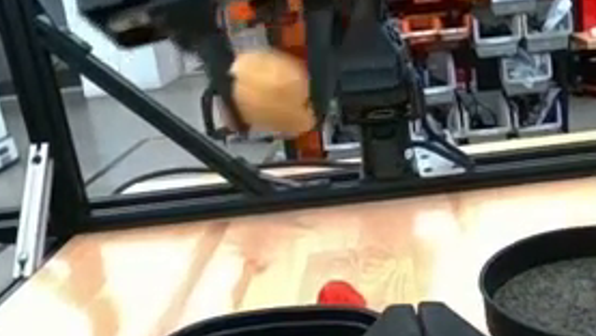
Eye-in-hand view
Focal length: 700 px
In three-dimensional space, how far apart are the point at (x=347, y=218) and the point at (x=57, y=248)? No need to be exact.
approximately 31 centimeters
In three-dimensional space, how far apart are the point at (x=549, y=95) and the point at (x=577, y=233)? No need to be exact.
approximately 199 centimeters
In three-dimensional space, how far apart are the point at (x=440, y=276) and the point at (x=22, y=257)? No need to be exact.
approximately 42 centimeters
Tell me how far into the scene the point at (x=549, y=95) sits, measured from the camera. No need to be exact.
approximately 222 centimeters
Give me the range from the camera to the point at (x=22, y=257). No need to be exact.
approximately 70 centimeters
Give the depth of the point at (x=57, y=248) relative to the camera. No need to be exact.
approximately 75 centimeters
